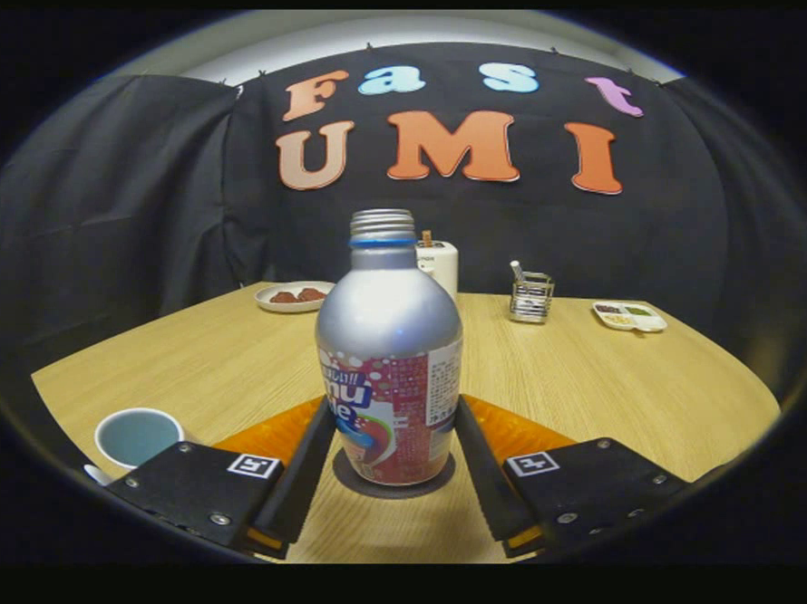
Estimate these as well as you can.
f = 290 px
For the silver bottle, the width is 6.1 cm.
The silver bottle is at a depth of 10.8 cm.
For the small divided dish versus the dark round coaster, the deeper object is the small divided dish.
